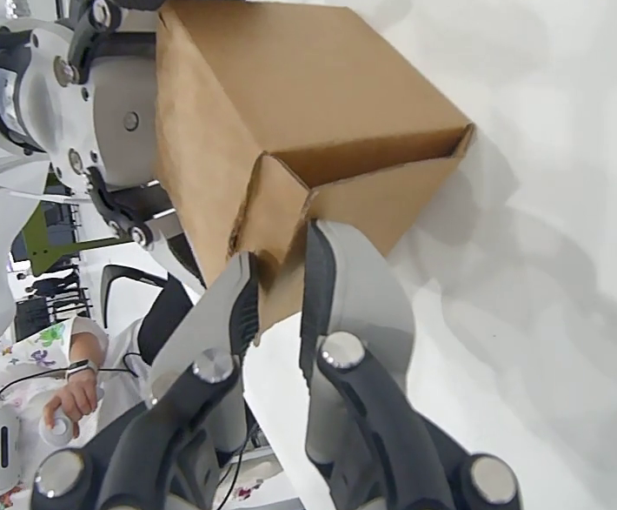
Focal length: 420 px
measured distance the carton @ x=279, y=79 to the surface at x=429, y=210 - 7.8cm
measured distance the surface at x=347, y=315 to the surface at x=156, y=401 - 4.4cm
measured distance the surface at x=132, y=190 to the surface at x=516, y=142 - 16.1cm
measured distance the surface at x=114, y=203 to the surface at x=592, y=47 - 18.1cm
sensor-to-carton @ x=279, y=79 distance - 12.5cm
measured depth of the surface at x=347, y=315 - 9.3cm
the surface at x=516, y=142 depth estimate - 12.9cm
